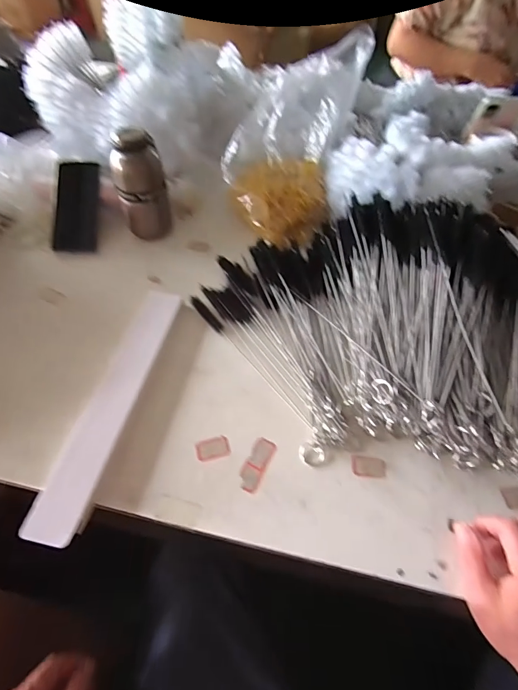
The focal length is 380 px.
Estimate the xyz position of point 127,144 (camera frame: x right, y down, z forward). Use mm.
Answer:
(-187, -287, 549)

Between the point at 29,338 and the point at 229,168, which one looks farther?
the point at 229,168

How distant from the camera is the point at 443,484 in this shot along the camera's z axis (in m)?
0.416

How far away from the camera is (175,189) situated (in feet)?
2.261

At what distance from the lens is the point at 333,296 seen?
1.726ft

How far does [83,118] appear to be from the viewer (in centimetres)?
65.0

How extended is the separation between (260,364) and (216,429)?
0.334 feet

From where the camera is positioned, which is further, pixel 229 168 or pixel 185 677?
pixel 229 168

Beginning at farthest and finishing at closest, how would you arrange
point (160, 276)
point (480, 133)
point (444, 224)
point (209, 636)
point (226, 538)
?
point (480, 133) > point (160, 276) > point (444, 224) > point (209, 636) > point (226, 538)

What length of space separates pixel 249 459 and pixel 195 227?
0.439 meters

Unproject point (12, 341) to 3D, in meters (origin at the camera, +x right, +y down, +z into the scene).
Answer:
(-0.336, -0.004, 0.525)

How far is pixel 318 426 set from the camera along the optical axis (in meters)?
0.447

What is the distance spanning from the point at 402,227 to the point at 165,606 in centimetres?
58.6

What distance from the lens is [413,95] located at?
79.1cm

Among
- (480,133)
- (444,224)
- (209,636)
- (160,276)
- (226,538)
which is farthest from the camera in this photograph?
(480,133)

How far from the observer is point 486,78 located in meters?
1.004

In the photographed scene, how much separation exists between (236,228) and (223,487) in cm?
42.4

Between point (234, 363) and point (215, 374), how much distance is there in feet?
0.091

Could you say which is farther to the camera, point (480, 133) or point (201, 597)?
point (480, 133)

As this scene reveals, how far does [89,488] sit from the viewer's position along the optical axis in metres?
0.396

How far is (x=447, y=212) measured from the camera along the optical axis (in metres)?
0.512

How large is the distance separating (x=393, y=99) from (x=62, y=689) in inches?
42.44

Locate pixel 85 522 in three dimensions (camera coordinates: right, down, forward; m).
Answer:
(-0.172, 0.177, 0.382)
